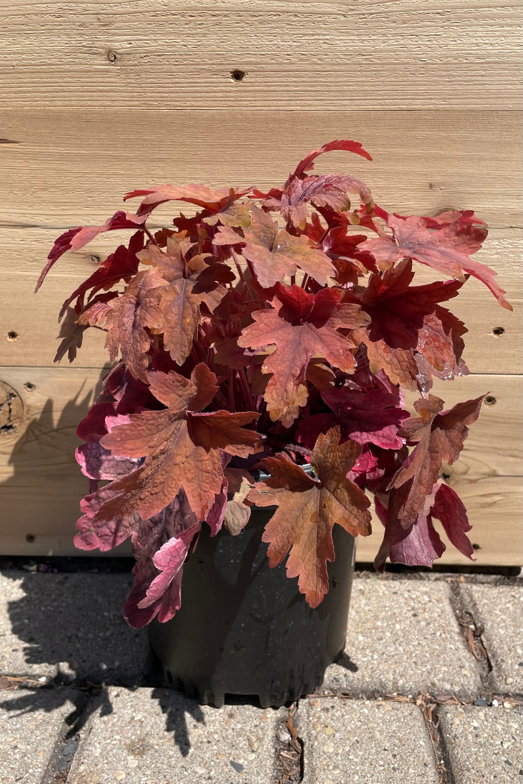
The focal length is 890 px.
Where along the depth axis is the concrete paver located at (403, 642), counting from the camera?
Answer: Its depth is about 93.9 cm.
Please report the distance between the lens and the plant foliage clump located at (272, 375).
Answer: The depth is 63.8 cm.
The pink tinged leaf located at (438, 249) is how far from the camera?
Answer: Somewhere near 67.7 cm.
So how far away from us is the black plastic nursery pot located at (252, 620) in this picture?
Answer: Roughly 79.1 cm from the viewpoint.
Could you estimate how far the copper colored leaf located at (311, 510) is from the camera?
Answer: About 65.7 cm.
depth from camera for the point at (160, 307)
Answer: Maybe 64.9 cm.
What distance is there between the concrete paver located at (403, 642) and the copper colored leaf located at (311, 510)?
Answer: Roughly 35.1 cm.
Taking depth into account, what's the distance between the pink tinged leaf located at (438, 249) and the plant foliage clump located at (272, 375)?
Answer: ~16.3 cm
